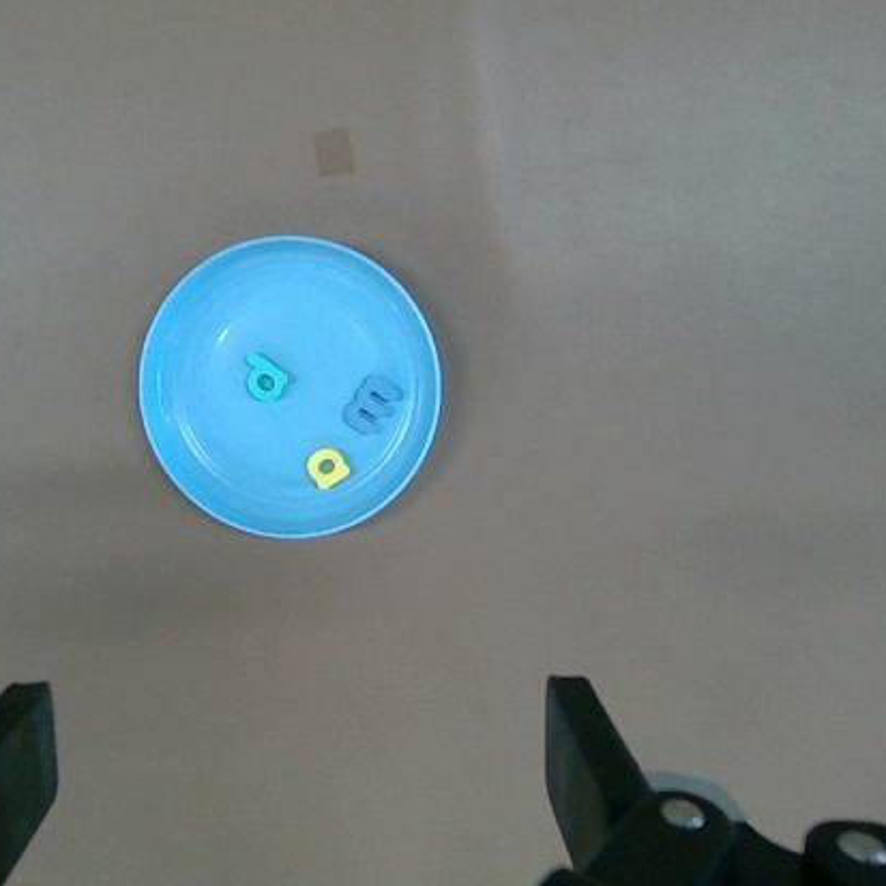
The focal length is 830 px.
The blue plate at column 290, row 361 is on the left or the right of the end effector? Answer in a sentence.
From the hand's current position, the blue plate at column 290, row 361 is to the left.

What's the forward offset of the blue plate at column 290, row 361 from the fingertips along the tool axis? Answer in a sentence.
Projected onto the approach axis, the distance from the fingertips to the blue plate at column 290, row 361 comes to 0.40 meters.

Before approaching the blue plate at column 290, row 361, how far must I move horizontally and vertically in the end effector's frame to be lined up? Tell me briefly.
Shift 0.03 meters to the left and 0.04 meters up.

